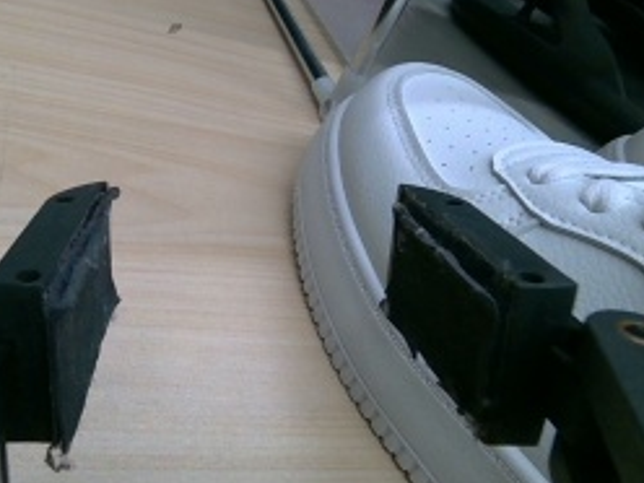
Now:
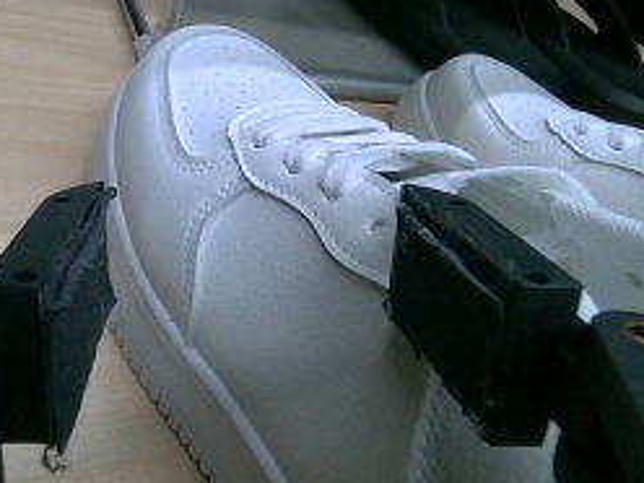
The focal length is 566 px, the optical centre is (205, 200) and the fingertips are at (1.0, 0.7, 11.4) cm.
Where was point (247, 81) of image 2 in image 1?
[486, 121]
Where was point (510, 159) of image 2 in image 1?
out of view
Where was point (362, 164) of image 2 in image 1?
out of view
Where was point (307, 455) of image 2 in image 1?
out of view
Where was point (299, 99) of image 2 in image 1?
[550, 143]
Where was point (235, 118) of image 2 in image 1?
[495, 153]
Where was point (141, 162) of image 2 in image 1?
[387, 190]
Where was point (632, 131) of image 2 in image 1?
out of view
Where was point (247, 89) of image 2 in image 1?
[491, 128]
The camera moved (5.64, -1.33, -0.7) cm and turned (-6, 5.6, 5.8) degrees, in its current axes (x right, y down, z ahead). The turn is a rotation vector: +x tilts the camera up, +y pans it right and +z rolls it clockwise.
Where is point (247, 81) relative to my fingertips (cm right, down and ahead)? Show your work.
In image 1: (486, 121)
Lens distortion: small
With the camera's turn undone = (486, 121) rotated by (6, -5.6, -5.8) degrees = (413, 39)
Parallax in x = 413 - 247 = 166 px
Pixels from centre = 413 - 205 = 208 px
Depth = (focal length · move right - pixels from centre · move ahead) / parallax = (566 · 5.64 - 208 · (-0.7)) / 166 = (3192.24 - (-145.6)) / 166 = 3337.84 / 166 = 20.1 cm
Right of the camera = (x - centre x) · depth / focal length = (247 - 205) · 20.1 / 566 = 1.5 cm
Down from the camera = (y - centre y) · depth / focal length = (81 - 200) · 20.1 / 566 = -4.2 cm
Offset = (right, down, depth) - fingertips = (1.5, -4.2, 20.1) - (1.0, 0.7, 11.4) = (0.5, -4.9, 8.7) cm
Between the fingers? no
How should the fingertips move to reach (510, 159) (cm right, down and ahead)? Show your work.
In image 1: out of view, so can't triangulate
Depth ≈ 23.4 cm
Right of the camera = (x - centre x) · depth / focal length = (510 - 205) · 23.4 / 566 = 12.6 cm
Down from the camera = (y - centre y) · depth / focal length = (159 - 200) · 23.4 / 566 = -1.7 cm
Offset = (right, down, depth) - fingertips = (12.6, -1.7, 23.4) - (1.0, 0.7, 11.4) = (11.6, -2.4, 12.0) cm
Between the fingers? no
